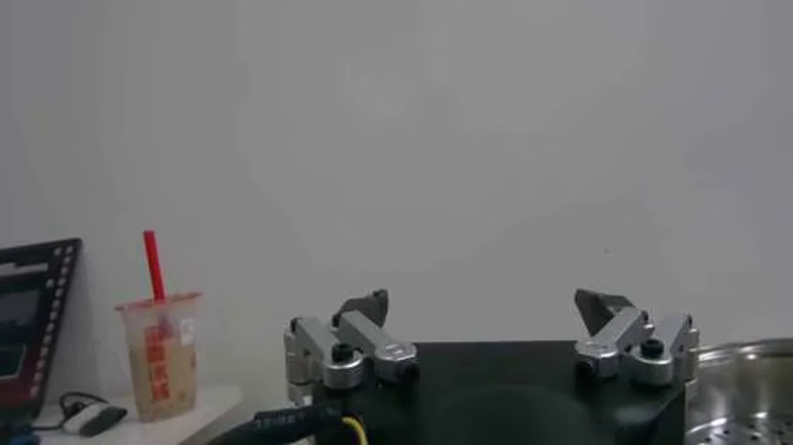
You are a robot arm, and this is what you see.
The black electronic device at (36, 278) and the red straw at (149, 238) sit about 277mm from each other.
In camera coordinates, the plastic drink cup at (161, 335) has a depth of 545mm.
